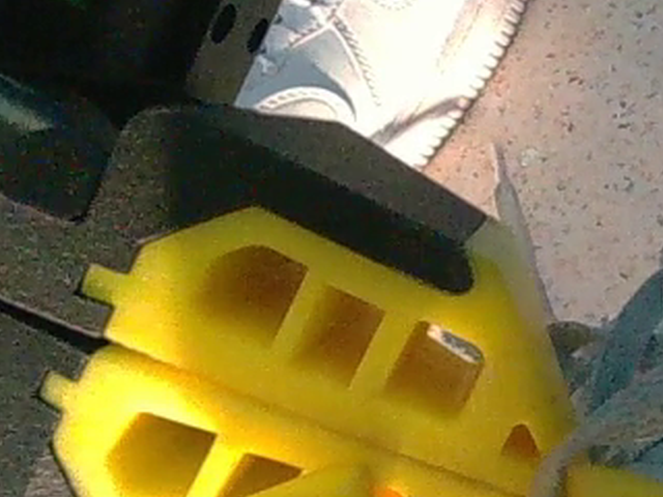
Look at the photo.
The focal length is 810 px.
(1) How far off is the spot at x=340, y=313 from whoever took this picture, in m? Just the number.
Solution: 0.094
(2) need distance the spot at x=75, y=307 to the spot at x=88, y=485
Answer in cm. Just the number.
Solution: 2.1
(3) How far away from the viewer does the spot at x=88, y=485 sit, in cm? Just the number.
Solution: 9.4
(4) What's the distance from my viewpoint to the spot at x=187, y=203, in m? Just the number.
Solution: 0.085
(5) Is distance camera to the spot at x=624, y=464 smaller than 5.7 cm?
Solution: no
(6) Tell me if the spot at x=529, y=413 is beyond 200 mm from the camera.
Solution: no
